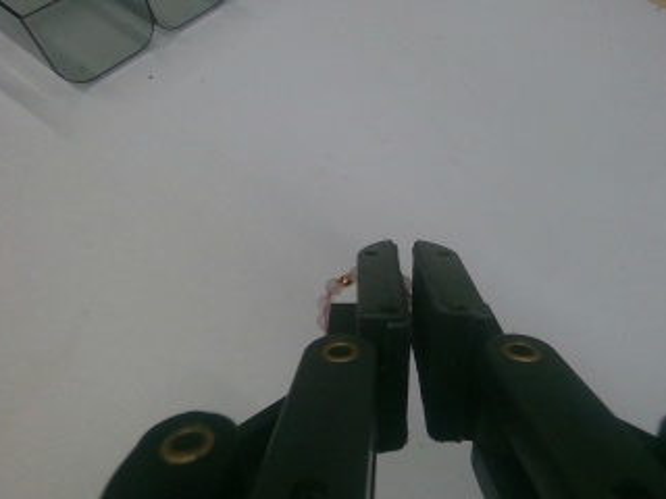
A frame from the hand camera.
Q1. How far into the scene is the spot at pixel (469, 473), counting from the camera (millimetres)?
A1. 166 millimetres

Q2. For the spot at pixel (284, 217) and the spot at pixel (627, 123), which is farther from the camera?
A2. the spot at pixel (627, 123)

Q3. What distance separates the spot at pixel (554, 117) from the camera (millimetres)?
A3. 256 millimetres

Q4. What's the distance to the spot at pixel (481, 235) from the camera position (millimetres)?
A4. 217 millimetres

Q5. Which one is closer up, the spot at pixel (306, 38) or the spot at pixel (40, 437)?
A5. the spot at pixel (40, 437)

